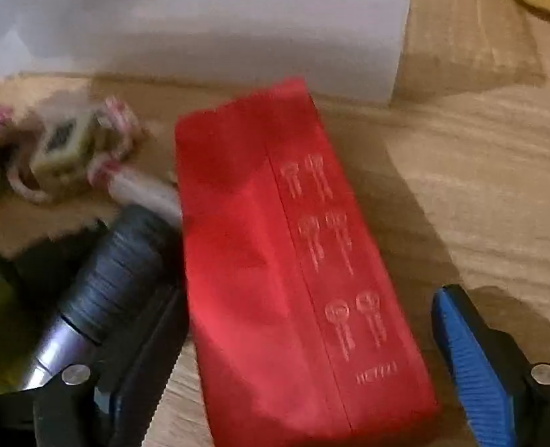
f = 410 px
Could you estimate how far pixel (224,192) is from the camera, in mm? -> 128 millimeters
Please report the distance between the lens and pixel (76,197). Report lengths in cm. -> 16 centimeters
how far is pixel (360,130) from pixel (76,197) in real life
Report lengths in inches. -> 5 inches
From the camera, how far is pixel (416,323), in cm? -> 12 centimeters
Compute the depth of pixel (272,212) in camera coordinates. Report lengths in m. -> 0.12 meters
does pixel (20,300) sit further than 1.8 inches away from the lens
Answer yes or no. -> yes
